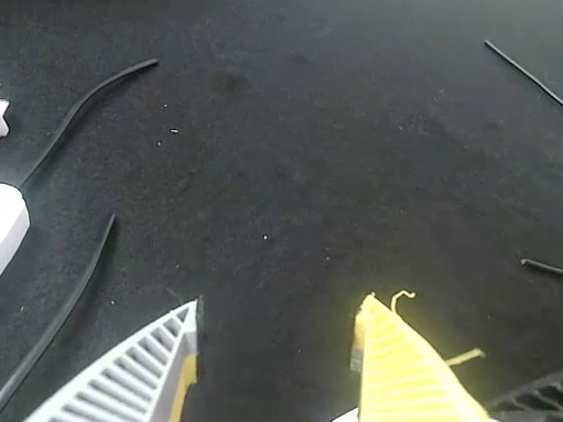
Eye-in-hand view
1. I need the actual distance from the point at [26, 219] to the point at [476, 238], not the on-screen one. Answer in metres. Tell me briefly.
Looks like 0.226 meters.
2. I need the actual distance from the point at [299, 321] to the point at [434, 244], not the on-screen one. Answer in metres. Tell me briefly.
Looks like 0.092 meters.
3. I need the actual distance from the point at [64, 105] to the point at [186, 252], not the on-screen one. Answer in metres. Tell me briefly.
Looks like 0.110 meters.
